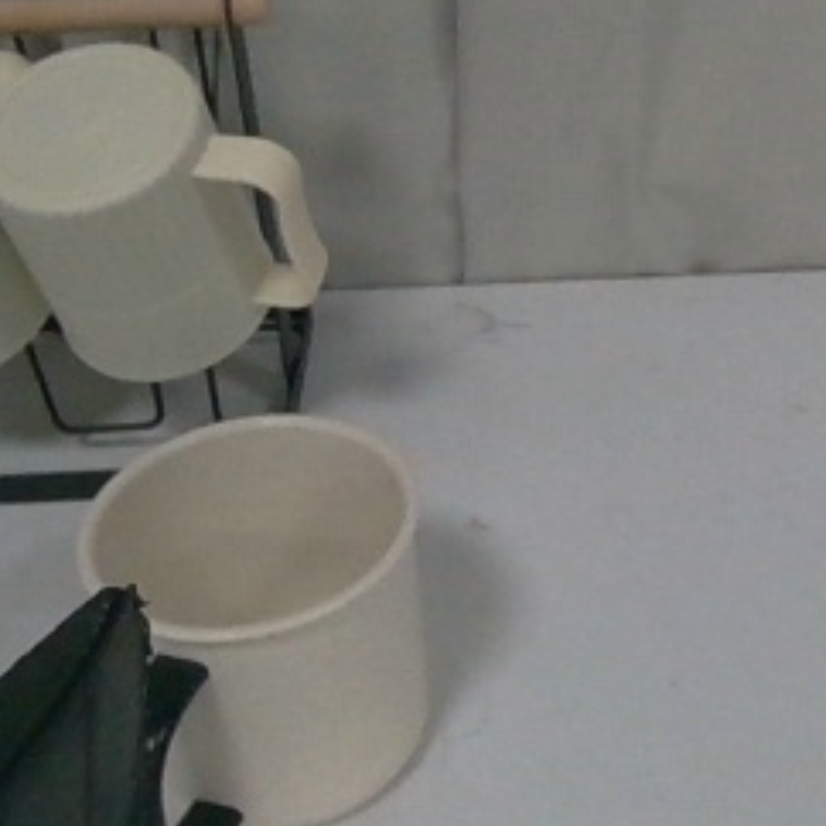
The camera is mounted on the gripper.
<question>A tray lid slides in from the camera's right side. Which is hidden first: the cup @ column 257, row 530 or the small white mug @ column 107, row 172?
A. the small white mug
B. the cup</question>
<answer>B</answer>
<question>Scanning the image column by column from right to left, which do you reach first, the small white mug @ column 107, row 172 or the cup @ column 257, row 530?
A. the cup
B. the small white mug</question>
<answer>A</answer>
